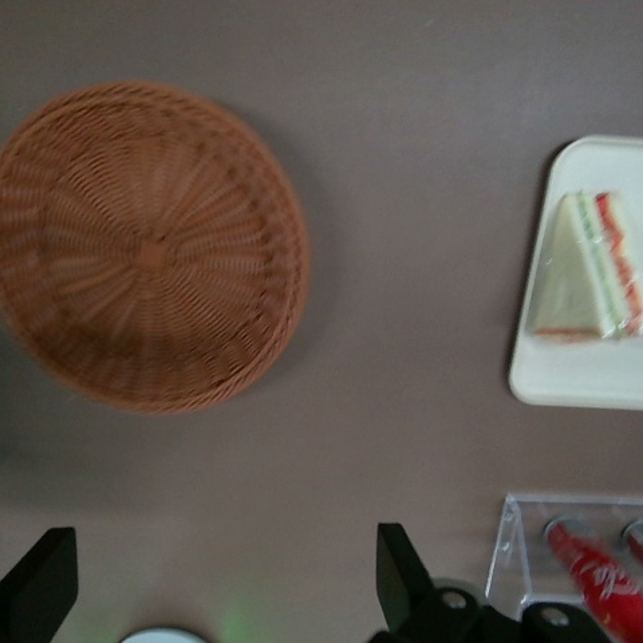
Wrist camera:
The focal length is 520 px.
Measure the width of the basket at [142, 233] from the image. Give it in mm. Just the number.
292
